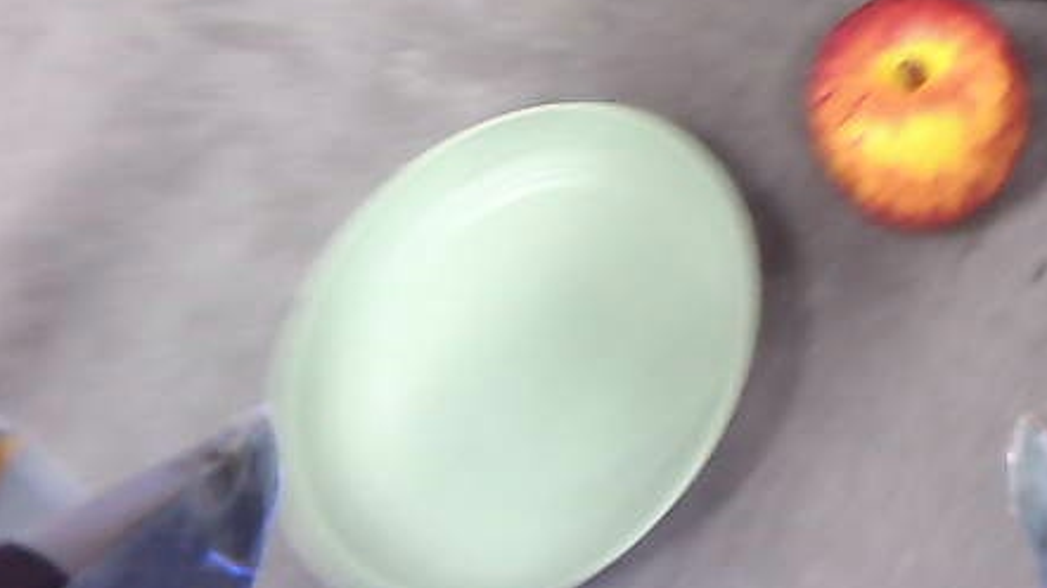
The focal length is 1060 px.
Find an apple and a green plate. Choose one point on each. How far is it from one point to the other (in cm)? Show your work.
Apple: at (915, 84), depth: about 33.5 cm
Green plate: at (517, 344), depth: about 42.2 cm
Gap in the image plane: about 16.3 cm
Depth gap = 42.2 - 33.5 = 8.7 cm
Distance = sqrt(gap in the image plane^2 + depth gap^2) = sqrt(16.3^2 + 8.7^2) = 18.5 cm
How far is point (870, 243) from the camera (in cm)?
38.1
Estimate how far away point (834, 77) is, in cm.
34.0
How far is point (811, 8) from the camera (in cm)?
44.0
